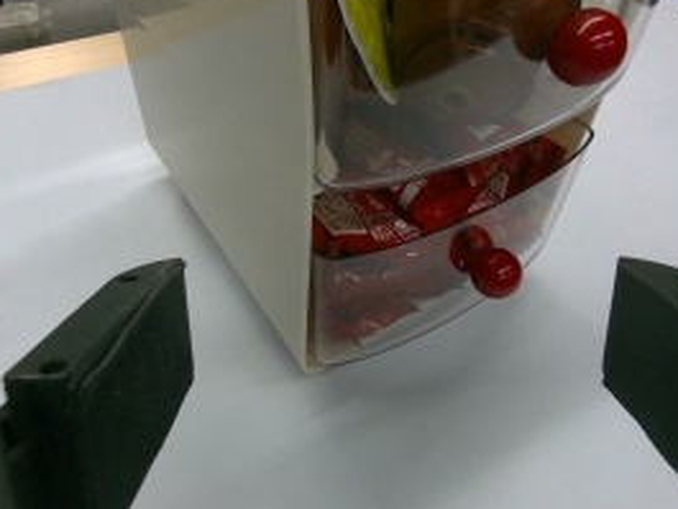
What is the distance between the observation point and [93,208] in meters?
0.281

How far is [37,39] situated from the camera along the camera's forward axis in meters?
1.742

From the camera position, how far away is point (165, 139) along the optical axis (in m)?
0.248

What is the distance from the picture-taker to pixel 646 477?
19.8 cm

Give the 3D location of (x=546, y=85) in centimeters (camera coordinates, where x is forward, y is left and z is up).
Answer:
(14.0, -5.3, 4.3)

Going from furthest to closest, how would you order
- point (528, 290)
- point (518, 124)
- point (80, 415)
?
point (528, 290)
point (518, 124)
point (80, 415)

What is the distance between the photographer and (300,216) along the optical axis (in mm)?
148

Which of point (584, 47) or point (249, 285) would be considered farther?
point (249, 285)

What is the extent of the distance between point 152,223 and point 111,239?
0.066 ft

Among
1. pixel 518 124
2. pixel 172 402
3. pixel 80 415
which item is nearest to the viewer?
pixel 80 415

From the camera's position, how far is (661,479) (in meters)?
0.198

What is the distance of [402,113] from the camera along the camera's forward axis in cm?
12.7

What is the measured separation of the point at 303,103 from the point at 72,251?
18.5 centimetres

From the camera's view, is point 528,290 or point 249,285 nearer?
point 249,285

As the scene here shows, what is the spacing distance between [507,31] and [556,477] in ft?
0.507

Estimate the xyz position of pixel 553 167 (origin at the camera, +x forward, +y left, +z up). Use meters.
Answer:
(0.190, -0.075, 0.030)

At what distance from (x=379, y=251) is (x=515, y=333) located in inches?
4.11

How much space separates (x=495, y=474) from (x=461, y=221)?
0.093m

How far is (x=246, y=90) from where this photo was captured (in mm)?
145

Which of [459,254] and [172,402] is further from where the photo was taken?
[459,254]

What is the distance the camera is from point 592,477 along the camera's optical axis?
197 millimetres

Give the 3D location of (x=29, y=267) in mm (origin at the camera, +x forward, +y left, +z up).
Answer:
(254, 140, -6)
